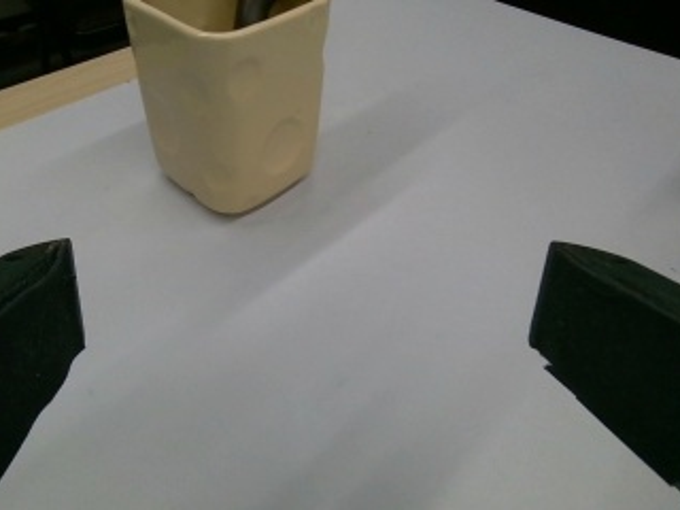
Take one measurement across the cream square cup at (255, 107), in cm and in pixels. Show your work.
Real size: about 9.7 cm
Endpoints: (145, 107), (319, 107)
Size in the image = 319 - 145 = 174 px
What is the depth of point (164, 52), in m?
0.216
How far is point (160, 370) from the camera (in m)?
0.208
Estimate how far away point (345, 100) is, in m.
0.366
